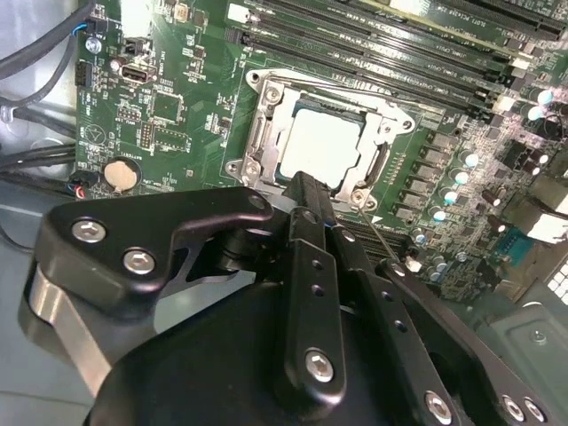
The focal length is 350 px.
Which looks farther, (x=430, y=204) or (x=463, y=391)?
(x=430, y=204)

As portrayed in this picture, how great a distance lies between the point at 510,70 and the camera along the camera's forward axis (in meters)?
0.189

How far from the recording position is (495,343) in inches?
8.67

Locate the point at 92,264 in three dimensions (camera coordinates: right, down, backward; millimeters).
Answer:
(-36, 10, -65)

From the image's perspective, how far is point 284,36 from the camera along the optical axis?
0.617 ft

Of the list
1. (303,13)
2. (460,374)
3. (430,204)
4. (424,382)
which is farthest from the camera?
(430,204)

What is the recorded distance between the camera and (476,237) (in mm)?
254

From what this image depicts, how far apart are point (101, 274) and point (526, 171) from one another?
0.249 metres

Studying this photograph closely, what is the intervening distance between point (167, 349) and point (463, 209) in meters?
0.234

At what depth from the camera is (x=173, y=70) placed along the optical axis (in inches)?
7.81

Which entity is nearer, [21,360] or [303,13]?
[21,360]

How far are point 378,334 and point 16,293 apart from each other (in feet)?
0.617

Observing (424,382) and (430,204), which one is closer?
(424,382)

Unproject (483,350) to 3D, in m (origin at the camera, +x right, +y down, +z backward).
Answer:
(0.054, 0.037, -0.093)

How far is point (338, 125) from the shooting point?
205mm

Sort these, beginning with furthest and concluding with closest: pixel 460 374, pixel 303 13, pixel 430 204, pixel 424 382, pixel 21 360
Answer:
pixel 430 204 > pixel 303 13 > pixel 21 360 > pixel 460 374 > pixel 424 382

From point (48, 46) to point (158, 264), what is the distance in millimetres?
141

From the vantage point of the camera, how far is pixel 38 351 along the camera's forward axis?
6.16 inches

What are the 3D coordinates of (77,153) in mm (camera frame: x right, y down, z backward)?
(-130, -36, -221)

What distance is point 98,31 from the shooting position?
0.188 meters

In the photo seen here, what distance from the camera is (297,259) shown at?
9.1cm

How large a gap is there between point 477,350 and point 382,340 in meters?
0.033

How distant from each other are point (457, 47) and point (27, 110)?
10.38 inches
